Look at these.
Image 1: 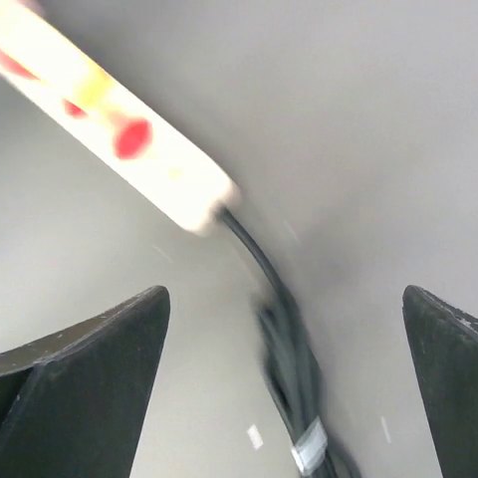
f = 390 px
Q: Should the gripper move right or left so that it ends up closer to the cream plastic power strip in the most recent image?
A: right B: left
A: B: left
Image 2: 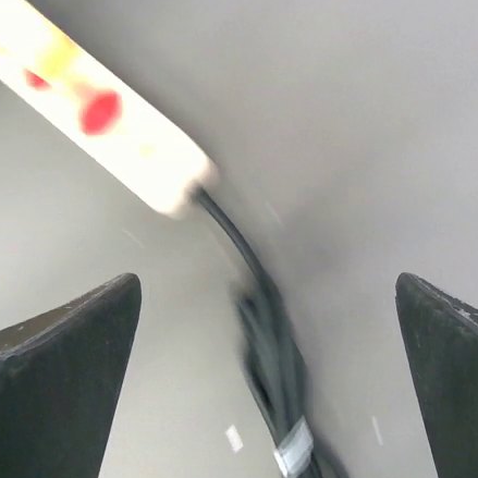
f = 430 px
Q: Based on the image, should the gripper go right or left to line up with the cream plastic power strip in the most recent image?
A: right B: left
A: B: left
